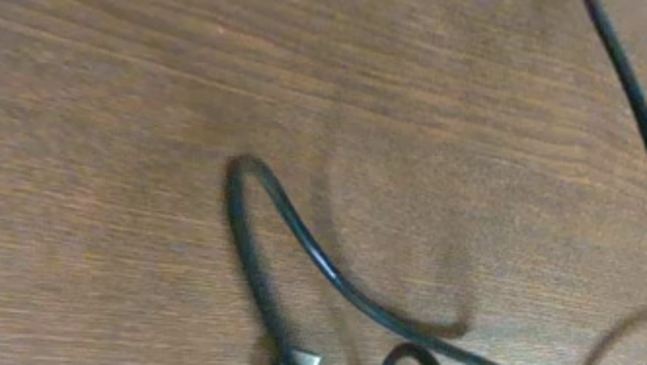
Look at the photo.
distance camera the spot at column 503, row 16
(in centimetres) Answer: ~29.1 cm.
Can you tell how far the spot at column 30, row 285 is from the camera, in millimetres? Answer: ~240 mm.
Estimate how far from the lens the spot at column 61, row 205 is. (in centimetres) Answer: ~24.3 cm.
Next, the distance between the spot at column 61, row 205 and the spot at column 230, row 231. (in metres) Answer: ~0.061 m.
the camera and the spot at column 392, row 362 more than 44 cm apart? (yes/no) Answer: No.
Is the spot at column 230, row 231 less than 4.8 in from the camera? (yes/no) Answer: No.
